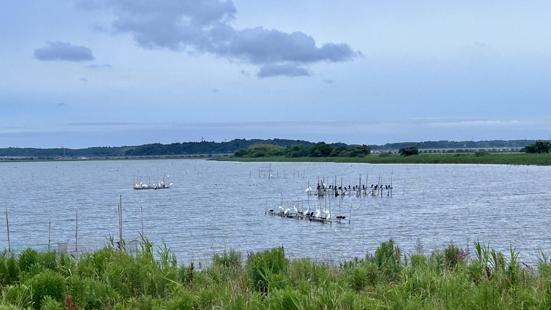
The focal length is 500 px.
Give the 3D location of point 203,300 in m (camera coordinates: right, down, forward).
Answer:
(-1.05, 2.12, 7.27)

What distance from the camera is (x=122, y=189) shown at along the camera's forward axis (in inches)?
2512

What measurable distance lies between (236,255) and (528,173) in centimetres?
7347

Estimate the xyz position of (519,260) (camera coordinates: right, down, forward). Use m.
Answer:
(8.05, 3.47, 16.53)

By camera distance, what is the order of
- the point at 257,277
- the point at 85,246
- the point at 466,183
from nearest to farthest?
the point at 257,277, the point at 85,246, the point at 466,183

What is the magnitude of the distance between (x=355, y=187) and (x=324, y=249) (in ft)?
105

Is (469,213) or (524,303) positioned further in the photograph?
(469,213)

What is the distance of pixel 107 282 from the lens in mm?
8727

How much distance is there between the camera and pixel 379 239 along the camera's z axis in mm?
24266

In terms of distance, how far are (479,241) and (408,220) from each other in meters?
7.42

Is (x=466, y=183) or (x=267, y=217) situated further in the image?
(x=466, y=183)

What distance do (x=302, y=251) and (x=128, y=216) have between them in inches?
749

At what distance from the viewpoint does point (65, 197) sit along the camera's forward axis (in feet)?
172

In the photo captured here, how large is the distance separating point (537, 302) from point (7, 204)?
4829cm

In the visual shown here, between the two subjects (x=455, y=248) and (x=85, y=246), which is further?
(x=85, y=246)

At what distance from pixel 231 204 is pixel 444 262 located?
30850 mm

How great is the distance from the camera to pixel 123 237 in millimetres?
24859

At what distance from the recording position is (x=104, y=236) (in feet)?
86.7

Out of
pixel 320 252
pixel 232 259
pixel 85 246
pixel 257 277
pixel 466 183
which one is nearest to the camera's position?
pixel 257 277

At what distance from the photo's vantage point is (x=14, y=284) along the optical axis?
934cm

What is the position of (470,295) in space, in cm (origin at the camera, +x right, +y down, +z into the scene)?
(292, 210, 749)

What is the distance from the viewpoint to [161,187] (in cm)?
6316

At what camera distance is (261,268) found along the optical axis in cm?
953
